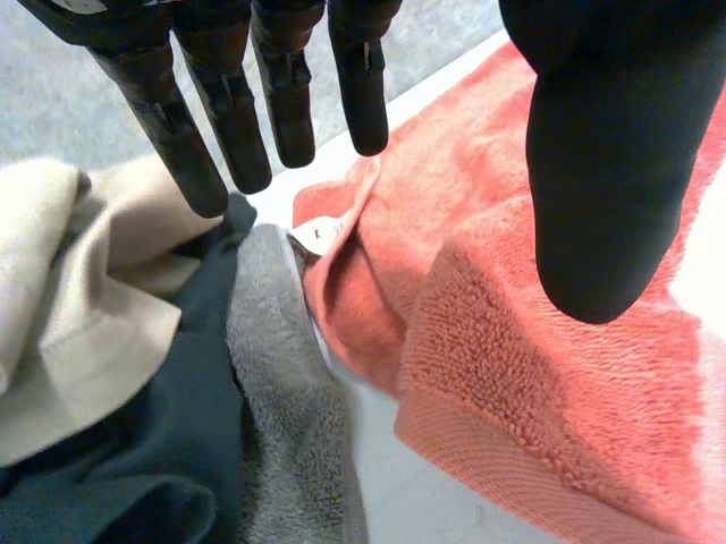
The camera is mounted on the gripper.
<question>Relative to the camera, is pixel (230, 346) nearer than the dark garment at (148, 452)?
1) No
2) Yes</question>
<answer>1) No</answer>
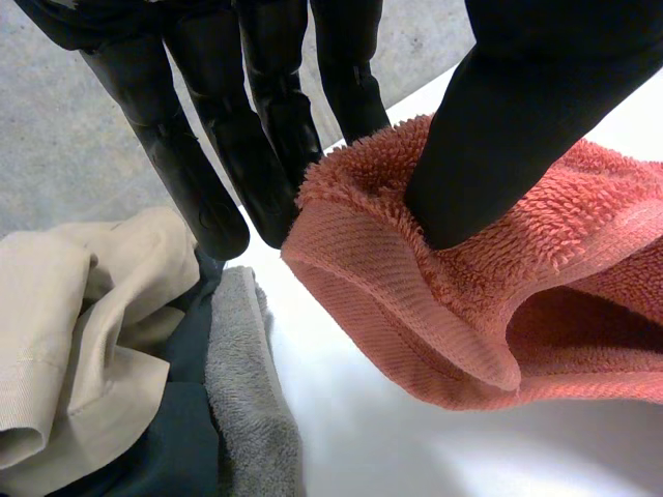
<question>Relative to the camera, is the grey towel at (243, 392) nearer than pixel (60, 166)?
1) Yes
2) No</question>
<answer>1) Yes</answer>
